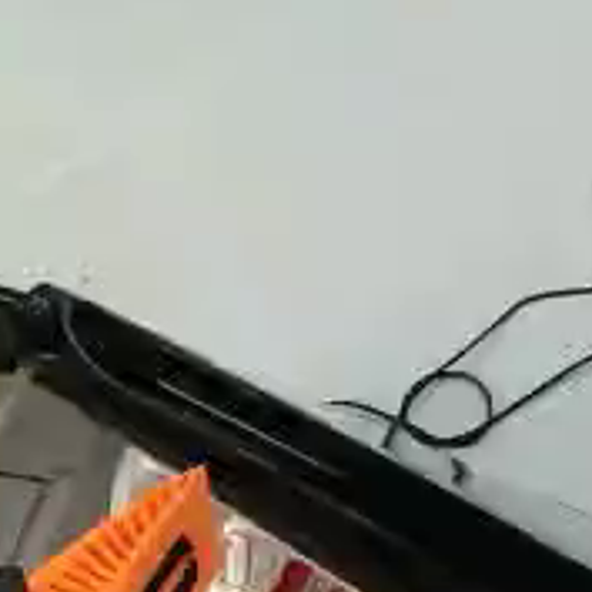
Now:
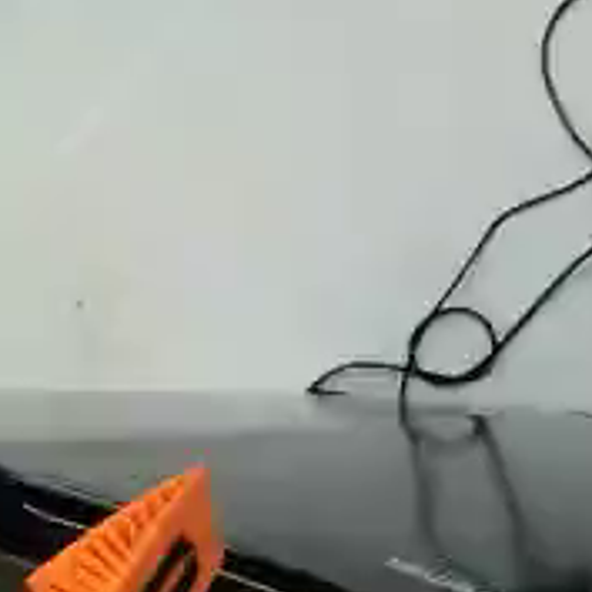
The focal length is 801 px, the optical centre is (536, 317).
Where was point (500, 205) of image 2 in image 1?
[525, 290]
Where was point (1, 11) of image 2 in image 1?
out of view
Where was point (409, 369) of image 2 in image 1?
[399, 420]
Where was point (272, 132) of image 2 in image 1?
[327, 168]
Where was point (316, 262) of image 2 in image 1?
[334, 297]
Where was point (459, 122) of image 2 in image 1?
[509, 204]
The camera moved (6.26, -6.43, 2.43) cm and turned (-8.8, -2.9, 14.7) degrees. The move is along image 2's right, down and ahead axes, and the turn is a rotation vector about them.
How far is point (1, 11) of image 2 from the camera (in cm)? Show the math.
In image 1: out of view, so can't triangulate
Estimated depth ≈ 157.1 cm
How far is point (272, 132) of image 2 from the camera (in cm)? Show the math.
In image 1: (327, 168)
Lens distortion: small
Without the rotation = (327, 168) rotated by (8.8, 2.9, -14.7) degrees = (315, 95)
Shift in x = 315 - 272 = 43 px
Pixels from centre = 315 - 536 = -221 px
Depth = (focal length · move right - pixels from centre · move ahead) / shift = (801 · 6.26 - (-221) · 2.43) / 43 = (5014.26 - (-537.03)) / 43 = 5551.29 / 43 = 129.1 cm
